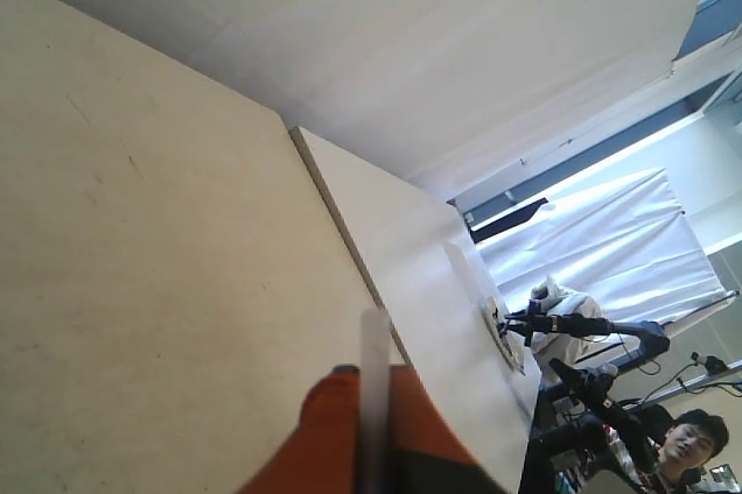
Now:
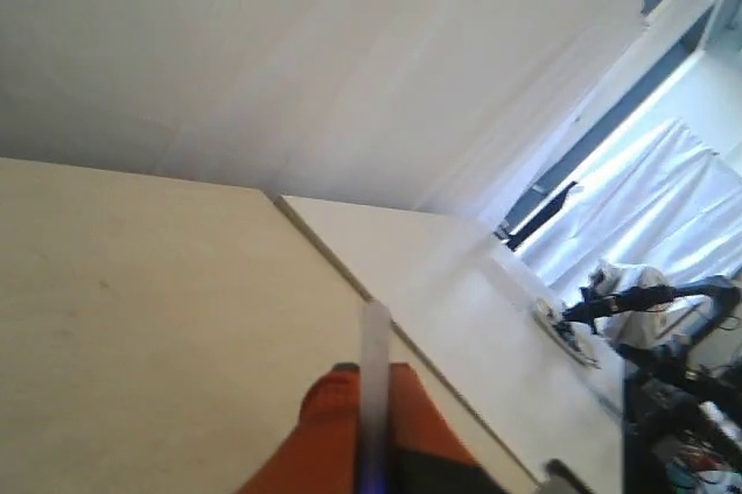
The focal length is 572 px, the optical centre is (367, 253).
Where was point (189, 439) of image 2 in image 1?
[185, 332]
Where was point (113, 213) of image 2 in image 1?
[148, 93]
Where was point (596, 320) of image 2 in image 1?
[533, 334]
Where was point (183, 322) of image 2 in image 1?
[195, 220]
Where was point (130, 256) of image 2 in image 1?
[157, 141]
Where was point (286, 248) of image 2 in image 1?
[291, 179]
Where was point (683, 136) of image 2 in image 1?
[660, 187]
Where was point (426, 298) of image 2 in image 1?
[399, 266]
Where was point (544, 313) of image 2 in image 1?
[490, 312]
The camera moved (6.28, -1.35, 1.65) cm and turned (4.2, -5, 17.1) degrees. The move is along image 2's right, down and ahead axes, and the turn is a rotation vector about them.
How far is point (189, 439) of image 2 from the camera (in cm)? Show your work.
In image 1: (185, 332)
Lens distortion: small
With the camera's turn undone = (185, 332) rotated by (-4.2, 5, -17.1) degrees = (272, 415)
Disparity in x = 272 - 189 = 83 px
Pixels from centre = 272 - 367 = -95 px
Depth = (focal length * move right - pixels from centre * move ahead) / disparity = (572 * 6.28 - (-95) * 1.65) / 83 = (3592.16 - (-156.75)) / 83 = 3748.91 / 83 = 45.2 cm
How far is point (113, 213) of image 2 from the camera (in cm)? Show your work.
In image 1: (148, 93)
Lens distortion: small
With the camera's turn undone = (148, 93) rotated by (-4.2, 5, -17.1) degrees = (176, 202)
Disparity in x = 176 - 113 = 63 px
Pixels from centre = 176 - 367 = -191 px
Depth = (focal length * move right - pixels from centre * move ahead) / disparity = (572 * 6.28 - (-191) * 1.65) / 63 = (3592.16 - (-315.15)) / 63 = 3907.31 / 63 = 62.0 cm
